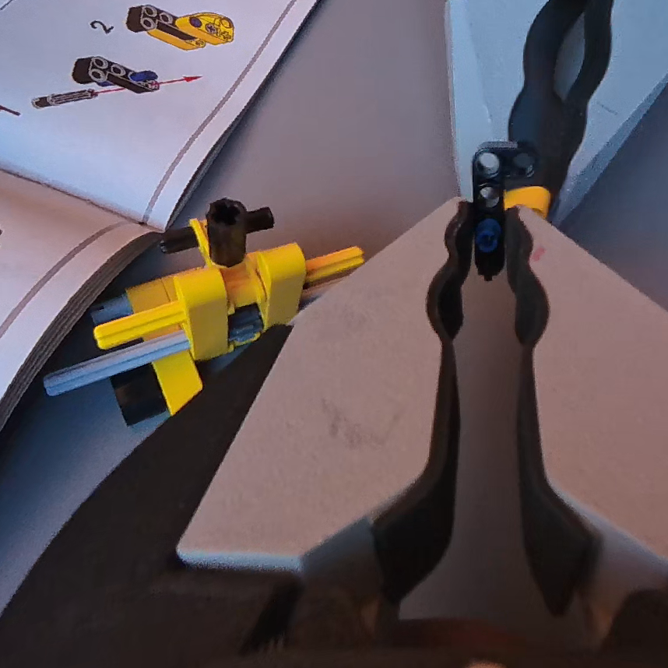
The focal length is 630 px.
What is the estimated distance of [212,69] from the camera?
0.194 meters

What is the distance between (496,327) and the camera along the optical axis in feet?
0.585

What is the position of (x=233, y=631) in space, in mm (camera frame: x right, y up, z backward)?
(-8, -27, -66)

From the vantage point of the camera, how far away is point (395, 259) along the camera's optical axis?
11.0 centimetres

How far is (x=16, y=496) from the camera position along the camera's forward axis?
15.3 cm

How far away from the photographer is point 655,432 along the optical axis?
72mm

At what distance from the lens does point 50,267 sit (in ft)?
0.474

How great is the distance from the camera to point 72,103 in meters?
0.180

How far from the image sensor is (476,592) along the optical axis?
153mm

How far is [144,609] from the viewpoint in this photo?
6.9 cm
